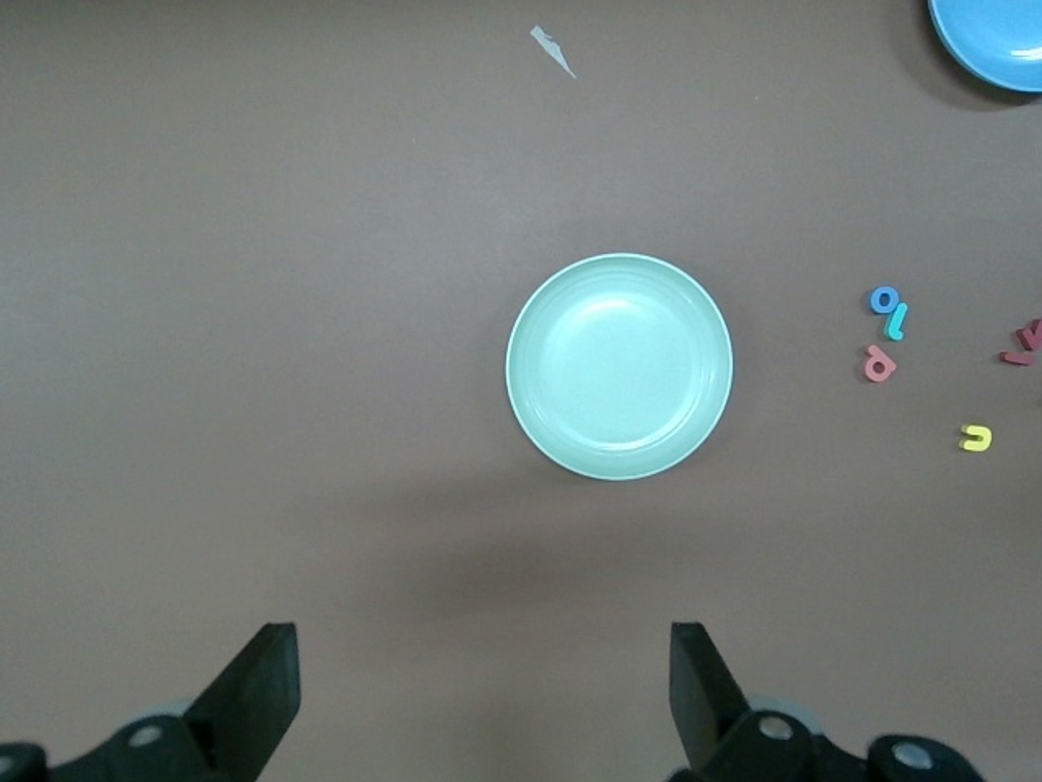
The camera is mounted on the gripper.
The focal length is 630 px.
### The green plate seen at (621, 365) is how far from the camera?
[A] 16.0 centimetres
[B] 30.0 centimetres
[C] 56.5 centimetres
C

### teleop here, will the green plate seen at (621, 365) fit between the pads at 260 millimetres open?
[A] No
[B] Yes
B

